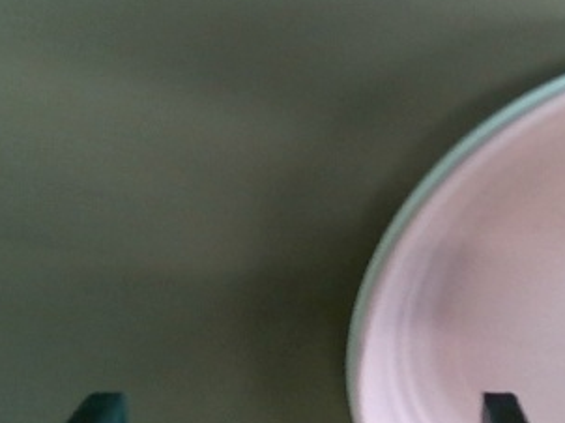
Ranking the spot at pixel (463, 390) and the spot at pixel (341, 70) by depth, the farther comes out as the spot at pixel (463, 390).
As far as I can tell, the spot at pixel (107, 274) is 24 cm from the camera.
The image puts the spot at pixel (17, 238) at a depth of 23 cm.
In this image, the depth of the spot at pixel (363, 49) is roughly 21 cm.
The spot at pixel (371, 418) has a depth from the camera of 24 cm.
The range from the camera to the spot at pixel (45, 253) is 23 cm.
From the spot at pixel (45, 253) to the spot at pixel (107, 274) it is 2 cm.
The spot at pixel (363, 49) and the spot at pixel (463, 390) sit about 12 cm from each other.
